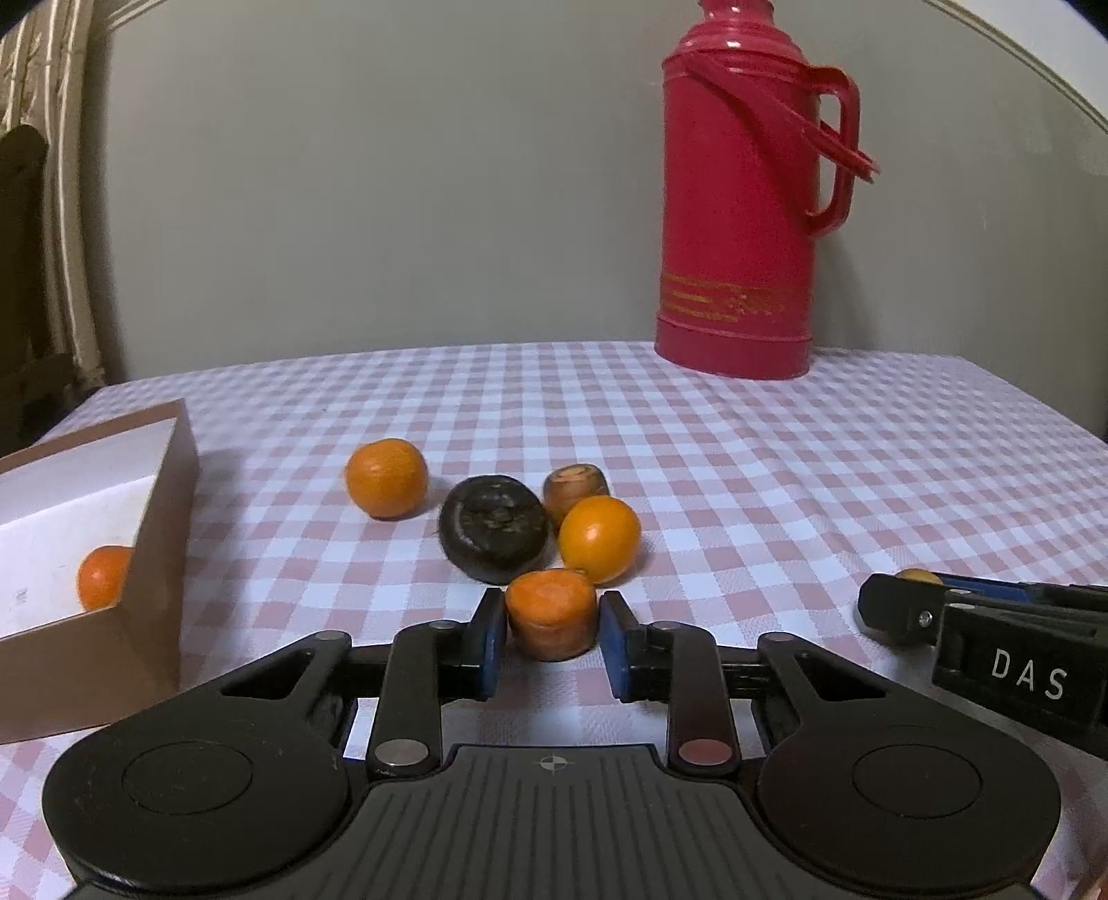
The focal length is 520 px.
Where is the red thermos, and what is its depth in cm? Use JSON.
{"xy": [745, 208], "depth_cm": 35.1}
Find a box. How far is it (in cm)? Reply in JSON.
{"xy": [163, 527], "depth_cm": 17.1}
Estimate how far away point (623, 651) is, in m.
0.108
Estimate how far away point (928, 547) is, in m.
0.201
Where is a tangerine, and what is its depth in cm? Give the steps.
Position in the image: (386, 478)
Opposite edges: (346, 491), (428, 470)
Apparent size = sqrt((428 - 346)^2 + (491 - 470)^2) = 85 px
Actual size: about 3.9 cm
Depth = focal length * actual size / apparent size = 520 * 3.9 / 85 = 23.9 cm
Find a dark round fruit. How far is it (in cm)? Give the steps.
Position in the image: (496, 528)
Opposite edges: (443, 551), (543, 505)
Apparent size = sqrt((543 - 443)^2 + (551 - 505)^2) = 110 px
Actual size: about 4.2 cm
Depth = focal length * actual size / apparent size = 520 * 4.2 / 110 = 19.9 cm
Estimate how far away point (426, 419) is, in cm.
33.8
